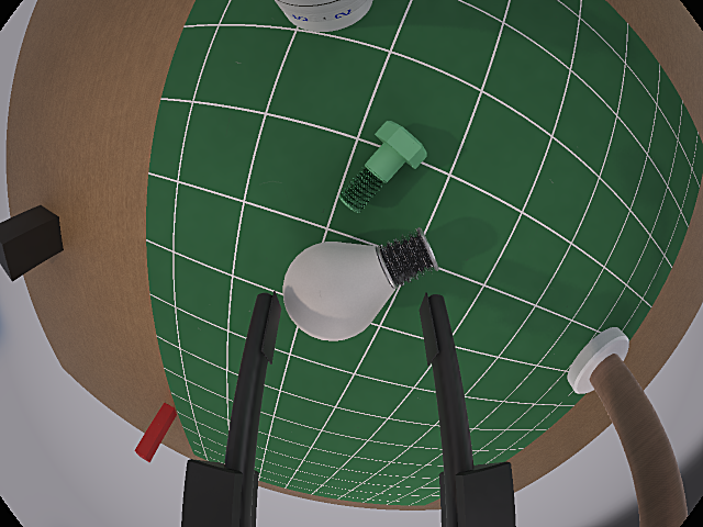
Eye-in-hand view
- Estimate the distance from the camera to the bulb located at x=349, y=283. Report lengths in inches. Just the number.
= 4.8
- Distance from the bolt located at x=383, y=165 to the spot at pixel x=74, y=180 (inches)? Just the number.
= 89.1
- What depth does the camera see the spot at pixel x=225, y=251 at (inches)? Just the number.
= 6.9
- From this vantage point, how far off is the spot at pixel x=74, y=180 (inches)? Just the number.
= 41.0
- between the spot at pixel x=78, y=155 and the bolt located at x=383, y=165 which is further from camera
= spot at pixel x=78, y=155
